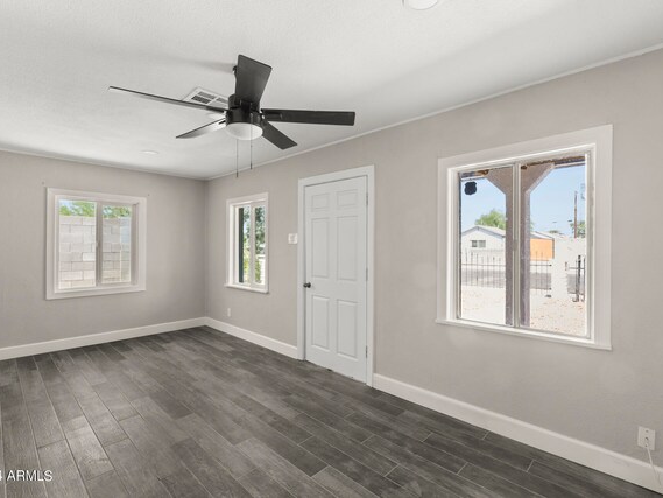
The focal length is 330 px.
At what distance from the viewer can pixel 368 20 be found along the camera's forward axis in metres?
1.71

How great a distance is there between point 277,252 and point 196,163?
1.77 m

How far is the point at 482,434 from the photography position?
2468 millimetres

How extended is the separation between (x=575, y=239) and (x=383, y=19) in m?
1.90

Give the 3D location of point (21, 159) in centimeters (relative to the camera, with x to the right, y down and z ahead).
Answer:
(-389, -113, 433)

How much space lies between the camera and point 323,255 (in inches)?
154

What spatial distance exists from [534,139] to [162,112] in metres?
3.02

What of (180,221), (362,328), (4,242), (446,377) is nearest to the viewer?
(446,377)

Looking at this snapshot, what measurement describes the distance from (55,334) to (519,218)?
18.7ft

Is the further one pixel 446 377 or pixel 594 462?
pixel 446 377

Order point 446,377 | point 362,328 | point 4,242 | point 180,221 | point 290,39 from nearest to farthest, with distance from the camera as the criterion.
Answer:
point 290,39 < point 446,377 < point 362,328 < point 4,242 < point 180,221

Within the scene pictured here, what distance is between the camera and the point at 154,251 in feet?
17.9

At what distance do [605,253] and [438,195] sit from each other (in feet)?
4.09

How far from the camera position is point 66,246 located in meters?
4.72

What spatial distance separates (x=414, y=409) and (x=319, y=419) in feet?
2.72

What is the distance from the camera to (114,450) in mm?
2349

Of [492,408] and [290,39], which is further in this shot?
[492,408]

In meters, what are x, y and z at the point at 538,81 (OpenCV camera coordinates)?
(1.47, -1.19, 2.29)

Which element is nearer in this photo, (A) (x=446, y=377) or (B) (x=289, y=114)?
(B) (x=289, y=114)

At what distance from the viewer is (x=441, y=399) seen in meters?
2.81

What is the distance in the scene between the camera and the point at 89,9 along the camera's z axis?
167 centimetres

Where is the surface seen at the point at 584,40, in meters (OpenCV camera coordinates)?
(1.44, -1.18, 1.83)

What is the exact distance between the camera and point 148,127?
132 inches
